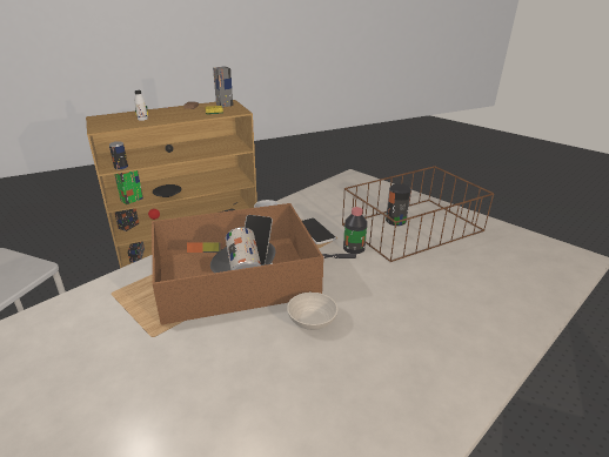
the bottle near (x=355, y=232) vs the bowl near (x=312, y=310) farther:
bottle
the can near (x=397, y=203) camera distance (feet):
4.6
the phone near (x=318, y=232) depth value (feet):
4.6
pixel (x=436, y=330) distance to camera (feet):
3.4
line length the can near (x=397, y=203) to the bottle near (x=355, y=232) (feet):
0.7
